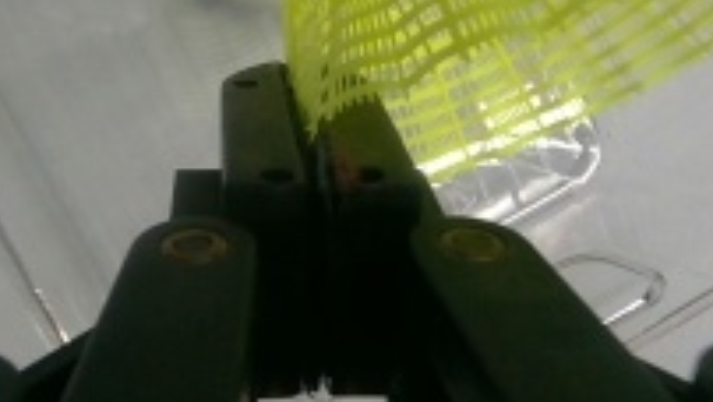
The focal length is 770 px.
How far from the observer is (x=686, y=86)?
25.4cm

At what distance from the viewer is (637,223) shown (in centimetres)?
25.9

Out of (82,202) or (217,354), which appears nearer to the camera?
(217,354)

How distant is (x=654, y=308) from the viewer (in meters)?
0.267

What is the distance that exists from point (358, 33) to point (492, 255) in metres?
0.034

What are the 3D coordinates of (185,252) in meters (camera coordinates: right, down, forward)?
(-0.018, 0.005, 0.078)

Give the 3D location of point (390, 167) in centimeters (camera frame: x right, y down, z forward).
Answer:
(0.4, -0.4, 9.1)

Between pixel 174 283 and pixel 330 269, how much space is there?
0.82 inches

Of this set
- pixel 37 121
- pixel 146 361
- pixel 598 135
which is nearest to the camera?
pixel 146 361

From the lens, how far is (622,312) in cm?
26.3

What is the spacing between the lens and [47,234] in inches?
7.69

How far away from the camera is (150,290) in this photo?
0.232 feet

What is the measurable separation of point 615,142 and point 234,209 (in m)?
0.190

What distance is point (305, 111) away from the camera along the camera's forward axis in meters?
0.104

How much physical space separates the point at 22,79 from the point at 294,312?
5.19 inches

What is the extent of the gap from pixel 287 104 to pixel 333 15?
16 millimetres

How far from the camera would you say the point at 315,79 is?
101 mm

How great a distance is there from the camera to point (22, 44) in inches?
7.26

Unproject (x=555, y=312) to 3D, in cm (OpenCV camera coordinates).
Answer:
(1.8, 1.0, 7.3)

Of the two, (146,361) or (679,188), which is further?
(679,188)

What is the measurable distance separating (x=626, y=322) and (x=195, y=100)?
159 millimetres

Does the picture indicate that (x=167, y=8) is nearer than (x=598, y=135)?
Yes

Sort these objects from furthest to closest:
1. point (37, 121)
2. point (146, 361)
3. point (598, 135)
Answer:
point (598, 135), point (37, 121), point (146, 361)
